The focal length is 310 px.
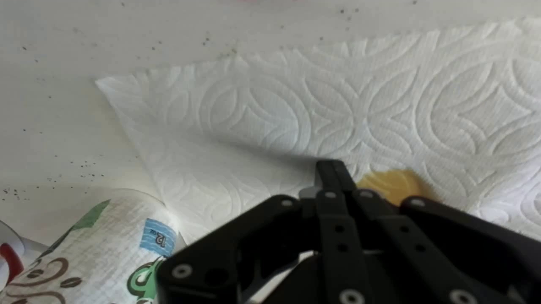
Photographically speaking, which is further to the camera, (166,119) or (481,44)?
(166,119)

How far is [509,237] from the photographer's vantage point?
10.0cm

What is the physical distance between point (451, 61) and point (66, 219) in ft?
0.939

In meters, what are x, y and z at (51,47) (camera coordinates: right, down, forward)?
(-0.113, -0.054, 0.160)

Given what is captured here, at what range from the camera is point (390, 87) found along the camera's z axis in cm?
13.8

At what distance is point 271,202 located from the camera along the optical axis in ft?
0.392

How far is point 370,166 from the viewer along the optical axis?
16.4 centimetres

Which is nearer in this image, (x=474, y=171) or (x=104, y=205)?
(x=474, y=171)

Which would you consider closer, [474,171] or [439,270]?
[439,270]

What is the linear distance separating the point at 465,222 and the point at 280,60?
97mm

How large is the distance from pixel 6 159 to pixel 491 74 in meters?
0.296

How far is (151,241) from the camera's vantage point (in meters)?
0.194

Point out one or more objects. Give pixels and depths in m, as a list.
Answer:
- paper towel [270,112]: 0.156 m
- paper cup [105,255]: 0.170 m

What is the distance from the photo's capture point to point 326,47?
0.438 ft

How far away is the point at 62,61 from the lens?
0.535ft

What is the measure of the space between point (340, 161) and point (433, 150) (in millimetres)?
44

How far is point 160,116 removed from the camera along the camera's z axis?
17.2cm

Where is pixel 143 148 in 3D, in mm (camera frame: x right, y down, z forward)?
(-78, -3, 189)
